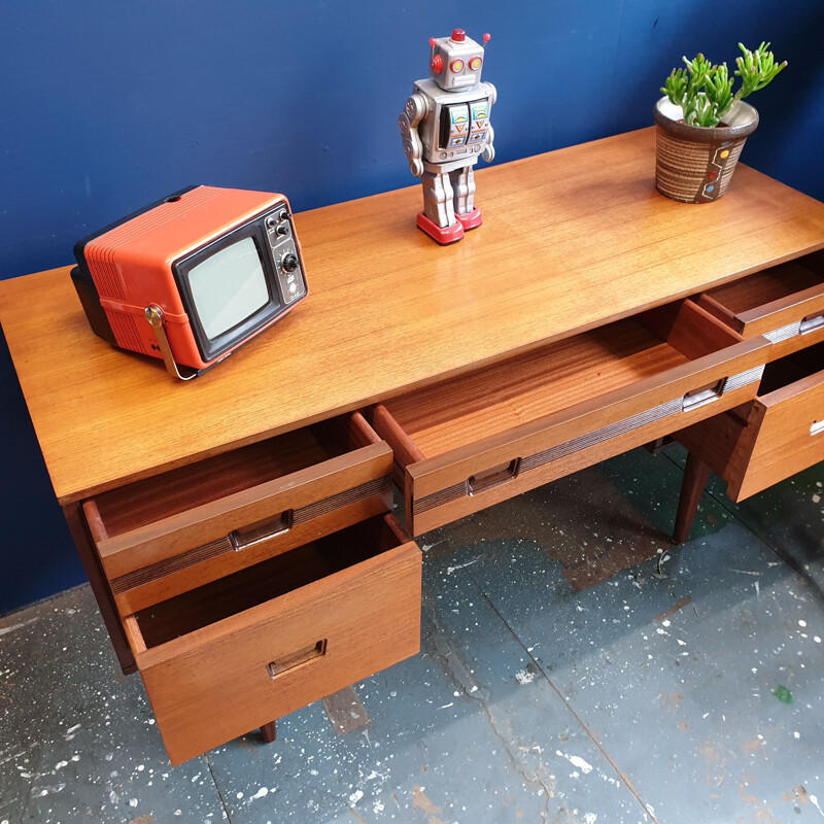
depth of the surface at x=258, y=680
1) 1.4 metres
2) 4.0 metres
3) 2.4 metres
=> 1
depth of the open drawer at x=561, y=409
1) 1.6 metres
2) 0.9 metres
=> 1
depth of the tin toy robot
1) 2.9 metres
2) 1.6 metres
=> 2
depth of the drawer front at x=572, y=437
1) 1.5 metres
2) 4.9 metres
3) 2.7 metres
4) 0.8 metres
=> 1
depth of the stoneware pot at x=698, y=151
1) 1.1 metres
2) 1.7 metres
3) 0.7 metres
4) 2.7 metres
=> 2
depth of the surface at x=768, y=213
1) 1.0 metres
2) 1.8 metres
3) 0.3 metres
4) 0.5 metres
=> 2
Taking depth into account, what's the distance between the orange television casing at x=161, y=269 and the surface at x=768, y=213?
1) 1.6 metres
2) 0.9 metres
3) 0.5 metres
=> 2
